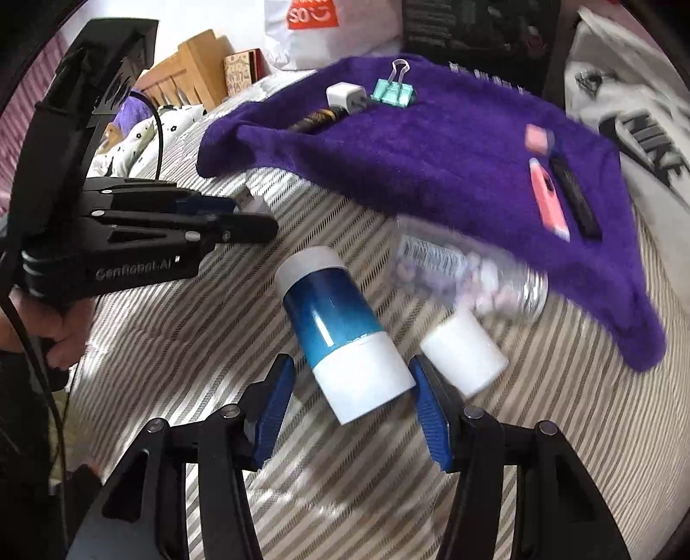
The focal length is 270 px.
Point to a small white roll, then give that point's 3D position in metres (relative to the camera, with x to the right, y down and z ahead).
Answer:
(464, 353), at (0.046, 0.025, 0.099)

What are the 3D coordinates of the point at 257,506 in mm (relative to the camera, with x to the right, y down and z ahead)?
(-49, 112, 99)

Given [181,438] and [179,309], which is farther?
[179,309]

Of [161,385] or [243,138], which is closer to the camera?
[161,385]

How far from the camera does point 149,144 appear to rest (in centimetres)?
72.8

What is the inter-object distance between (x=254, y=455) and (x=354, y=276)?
107 mm

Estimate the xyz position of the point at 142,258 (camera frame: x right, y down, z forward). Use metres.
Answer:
(-0.079, -0.013, 0.077)

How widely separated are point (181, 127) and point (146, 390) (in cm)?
99.8

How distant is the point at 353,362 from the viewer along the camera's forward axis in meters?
0.09

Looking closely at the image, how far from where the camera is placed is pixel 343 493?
100 mm

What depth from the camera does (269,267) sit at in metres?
0.16

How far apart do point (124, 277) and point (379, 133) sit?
0.696 feet

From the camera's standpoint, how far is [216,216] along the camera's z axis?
122 mm

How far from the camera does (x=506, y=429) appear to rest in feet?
0.23

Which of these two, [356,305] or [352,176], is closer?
[356,305]

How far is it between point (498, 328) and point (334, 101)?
0.806 ft

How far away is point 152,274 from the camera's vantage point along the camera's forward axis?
0.276 ft

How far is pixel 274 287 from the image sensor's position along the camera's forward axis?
152mm

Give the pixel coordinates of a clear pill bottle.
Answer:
(470, 275)
